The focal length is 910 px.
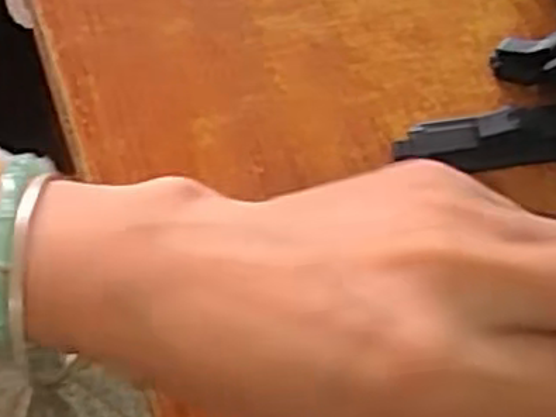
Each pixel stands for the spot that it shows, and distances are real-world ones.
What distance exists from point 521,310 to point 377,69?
135mm

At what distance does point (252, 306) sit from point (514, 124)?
0.390 ft

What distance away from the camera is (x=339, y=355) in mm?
185

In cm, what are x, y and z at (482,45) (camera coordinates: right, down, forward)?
(6.9, -5.5, 30.6)

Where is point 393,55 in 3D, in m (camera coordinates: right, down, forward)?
(0.039, -0.051, 0.305)

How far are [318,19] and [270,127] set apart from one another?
0.146 ft

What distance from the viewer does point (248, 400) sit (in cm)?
20.7

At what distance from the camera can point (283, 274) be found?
0.20 metres

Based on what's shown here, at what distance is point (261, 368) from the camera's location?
197mm

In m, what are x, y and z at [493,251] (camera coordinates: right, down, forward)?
(0.044, 0.009, 0.188)

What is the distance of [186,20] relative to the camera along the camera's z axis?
1.022ft

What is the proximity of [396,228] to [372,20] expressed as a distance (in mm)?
133

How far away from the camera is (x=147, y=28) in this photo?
1.021 feet

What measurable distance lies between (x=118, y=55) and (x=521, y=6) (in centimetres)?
14.0

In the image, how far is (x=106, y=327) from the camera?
0.735 ft

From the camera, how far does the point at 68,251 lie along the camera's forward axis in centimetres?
22.7

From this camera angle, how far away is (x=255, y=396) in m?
0.20

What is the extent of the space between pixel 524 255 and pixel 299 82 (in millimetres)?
133
